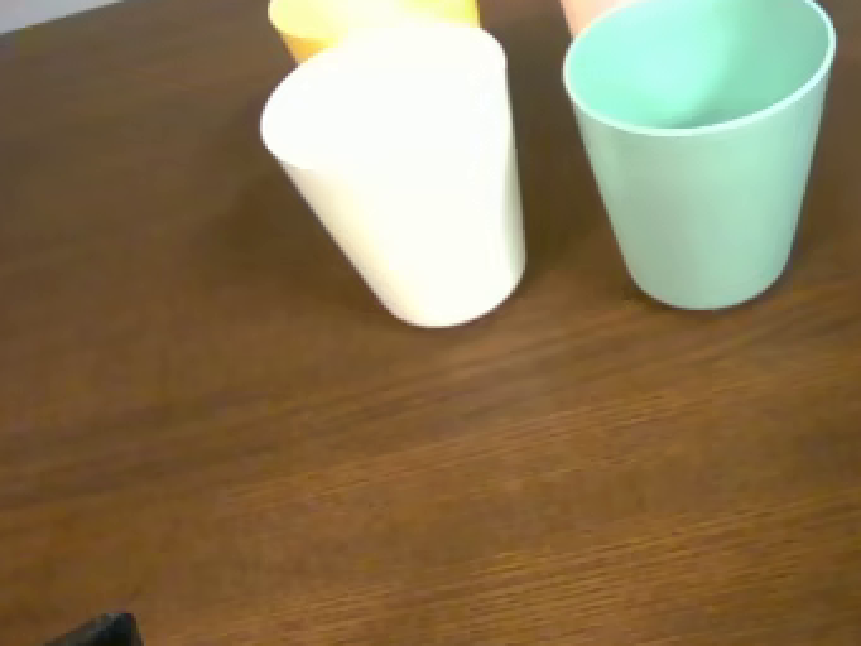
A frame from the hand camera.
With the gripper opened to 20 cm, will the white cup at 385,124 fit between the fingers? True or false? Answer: true
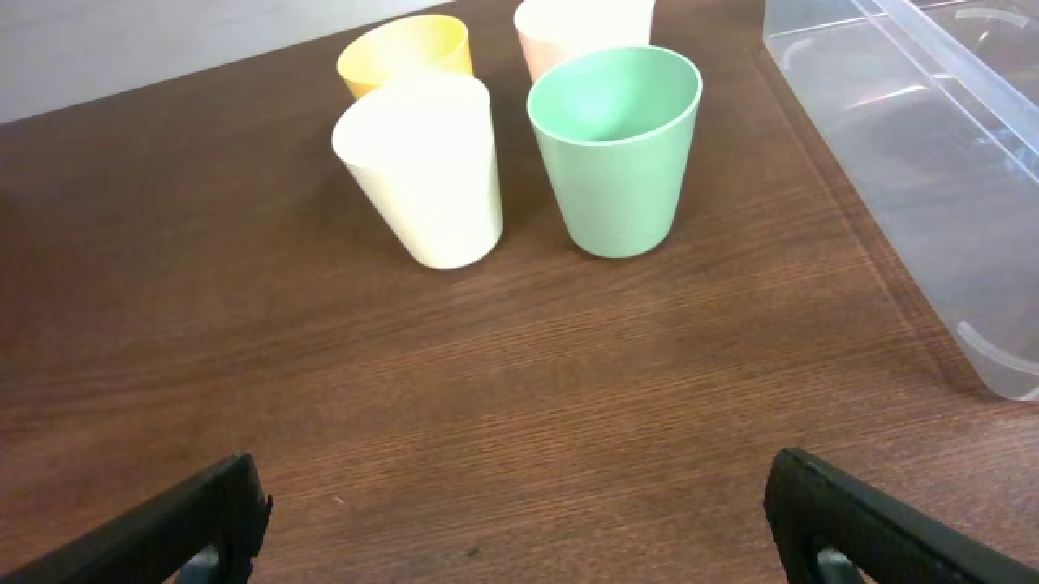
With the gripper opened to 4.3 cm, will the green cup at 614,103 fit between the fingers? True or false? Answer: false
